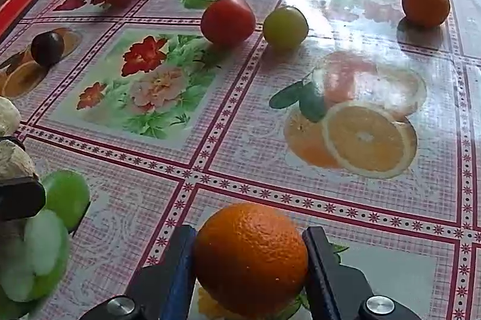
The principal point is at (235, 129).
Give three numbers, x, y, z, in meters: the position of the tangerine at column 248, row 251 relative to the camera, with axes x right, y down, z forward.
(0.001, 0.030, 0.096)
